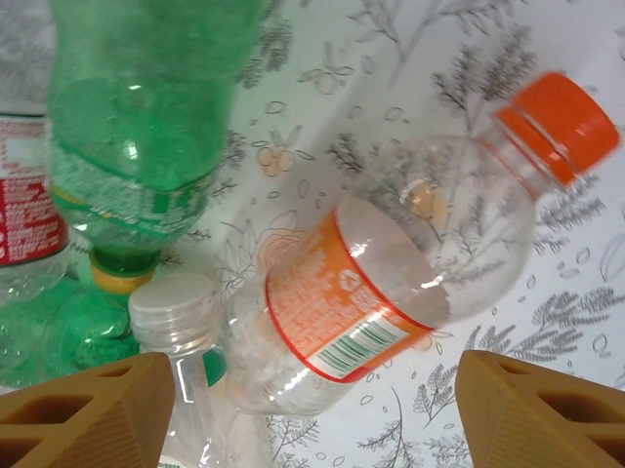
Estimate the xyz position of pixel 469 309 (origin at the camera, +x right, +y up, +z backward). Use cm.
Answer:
(7.1, -3.5, -17.4)

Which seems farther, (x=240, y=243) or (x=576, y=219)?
(x=240, y=243)

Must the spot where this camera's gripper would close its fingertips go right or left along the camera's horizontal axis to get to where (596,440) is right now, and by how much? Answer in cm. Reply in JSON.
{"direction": "right", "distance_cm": 4.2}

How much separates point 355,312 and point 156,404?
0.200 ft

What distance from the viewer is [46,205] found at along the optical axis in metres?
0.170

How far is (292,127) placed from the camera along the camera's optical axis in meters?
0.164

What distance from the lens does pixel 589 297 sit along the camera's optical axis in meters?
0.158

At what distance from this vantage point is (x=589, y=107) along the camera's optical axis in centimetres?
9.8

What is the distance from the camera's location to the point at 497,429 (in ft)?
0.248

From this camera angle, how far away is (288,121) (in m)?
0.164

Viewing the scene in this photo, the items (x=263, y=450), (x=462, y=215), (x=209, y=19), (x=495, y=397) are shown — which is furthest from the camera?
(x=263, y=450)

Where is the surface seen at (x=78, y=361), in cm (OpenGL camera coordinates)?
(-11.2, -6.1, -18.1)

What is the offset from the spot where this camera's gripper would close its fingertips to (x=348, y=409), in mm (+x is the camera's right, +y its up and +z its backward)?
(19, -66, -123)

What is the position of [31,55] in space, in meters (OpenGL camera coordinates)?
(-0.136, 0.086, -0.184)

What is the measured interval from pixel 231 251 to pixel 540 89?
14.7cm

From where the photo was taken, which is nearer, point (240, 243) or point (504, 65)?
point (504, 65)

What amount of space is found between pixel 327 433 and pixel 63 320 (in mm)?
156

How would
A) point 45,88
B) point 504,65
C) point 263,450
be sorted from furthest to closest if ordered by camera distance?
point 263,450
point 45,88
point 504,65

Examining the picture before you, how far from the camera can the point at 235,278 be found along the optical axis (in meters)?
0.202

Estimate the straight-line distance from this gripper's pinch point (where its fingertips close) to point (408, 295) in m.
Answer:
0.041

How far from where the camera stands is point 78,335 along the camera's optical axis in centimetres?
18.0

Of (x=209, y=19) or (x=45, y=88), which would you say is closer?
(x=209, y=19)

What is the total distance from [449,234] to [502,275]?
0.029 m

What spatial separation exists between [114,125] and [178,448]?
0.503 ft

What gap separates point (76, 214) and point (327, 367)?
0.108 m

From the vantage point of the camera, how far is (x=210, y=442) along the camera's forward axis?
19.8 centimetres

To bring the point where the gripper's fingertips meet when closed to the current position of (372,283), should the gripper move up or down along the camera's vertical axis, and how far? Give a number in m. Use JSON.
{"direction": "up", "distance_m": 0.019}
